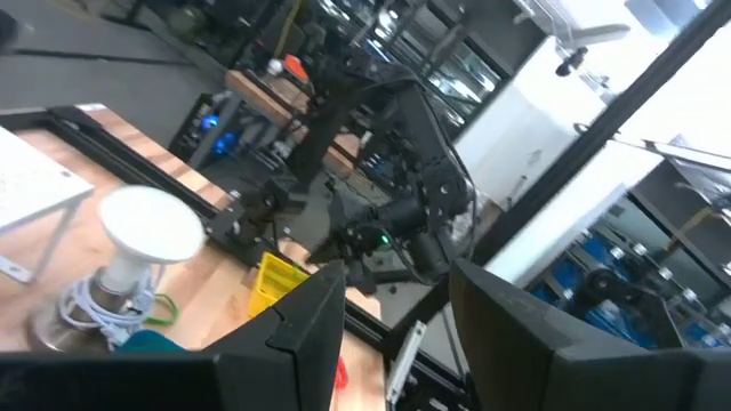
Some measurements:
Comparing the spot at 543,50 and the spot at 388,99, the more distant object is the spot at 543,50.
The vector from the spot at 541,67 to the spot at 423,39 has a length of 1.4 metres.
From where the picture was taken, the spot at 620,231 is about 4.4 metres away.
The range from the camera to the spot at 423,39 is 4.0 metres.
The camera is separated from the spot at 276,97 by 2.0 metres.
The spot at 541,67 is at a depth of 4.2 metres.
